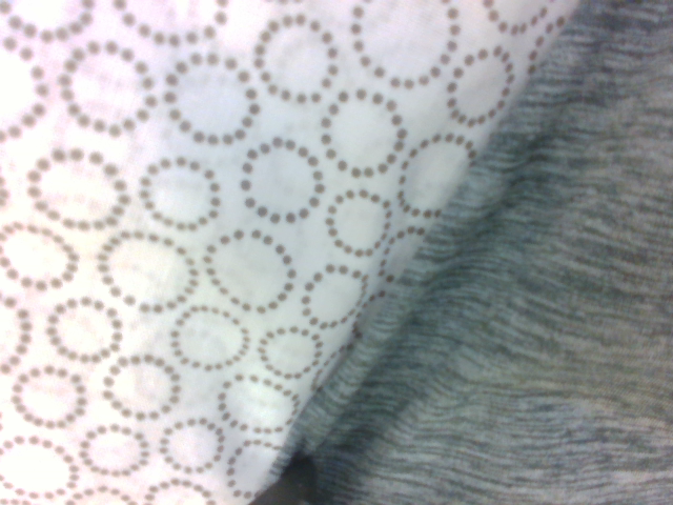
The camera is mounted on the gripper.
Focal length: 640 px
Question: Camera-to-spot at pixel (119, 123) range?
Answer: Approximately 0.111 meters.

Question: Need depth of the spot at pixel (279, 52) from the camera.
Answer: Depth: 0.109 meters.

Question: Along the viewing direction, how far away is the spot at pixel (241, 31)?
Answer: It's roughly 0.108 meters from the lens.

Question: Please compute the straight-line distance between the spot at pixel (92, 108) and the spot at pixel (118, 76).
Answer: Estimated: 0.007 meters.

Question: Estimate the camera's range to the spot at pixel (92, 108).
Answer: About 0.110 meters from the camera.

Question: How much distance separates the camera from the spot at pixel (124, 147)?
Answer: 0.112 meters, roughly.

Question: what is distance of the spot at pixel (118, 76) to the camera
Answer: Depth: 0.109 meters.

